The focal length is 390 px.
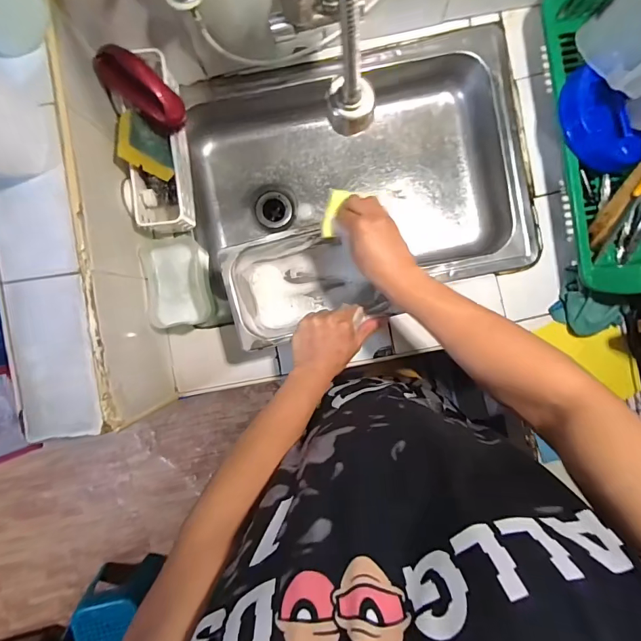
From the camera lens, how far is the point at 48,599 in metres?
1.661

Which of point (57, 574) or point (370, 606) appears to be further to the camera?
point (57, 574)

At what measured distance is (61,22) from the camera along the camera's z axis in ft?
1.548

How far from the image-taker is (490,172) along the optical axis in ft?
2.287

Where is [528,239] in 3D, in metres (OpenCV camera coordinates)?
(0.357, -0.139, 0.665)

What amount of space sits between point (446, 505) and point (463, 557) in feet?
0.152

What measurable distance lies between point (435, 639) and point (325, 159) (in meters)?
0.743

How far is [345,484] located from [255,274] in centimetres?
42.6

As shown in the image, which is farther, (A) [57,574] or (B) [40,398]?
(A) [57,574]

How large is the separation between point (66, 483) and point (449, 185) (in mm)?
1766

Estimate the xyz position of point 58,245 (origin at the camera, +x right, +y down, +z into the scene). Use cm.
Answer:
(-32.1, -9.2, 47.5)

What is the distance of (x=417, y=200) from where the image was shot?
75.9 cm

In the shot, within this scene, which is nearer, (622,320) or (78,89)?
(78,89)

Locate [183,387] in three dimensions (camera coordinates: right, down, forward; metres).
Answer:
(-0.238, 0.116, 0.674)

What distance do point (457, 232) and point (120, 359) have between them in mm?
629

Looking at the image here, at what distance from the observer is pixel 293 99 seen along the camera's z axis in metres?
0.740

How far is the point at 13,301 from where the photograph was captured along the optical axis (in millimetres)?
461

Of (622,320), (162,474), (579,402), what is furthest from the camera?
(162,474)

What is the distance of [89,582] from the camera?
1.591m

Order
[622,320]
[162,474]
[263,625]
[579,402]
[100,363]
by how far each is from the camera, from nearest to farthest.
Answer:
[263,625], [579,402], [100,363], [622,320], [162,474]

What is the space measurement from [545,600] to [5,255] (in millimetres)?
603

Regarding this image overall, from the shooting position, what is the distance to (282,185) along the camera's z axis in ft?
2.410

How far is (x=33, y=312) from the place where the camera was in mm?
475
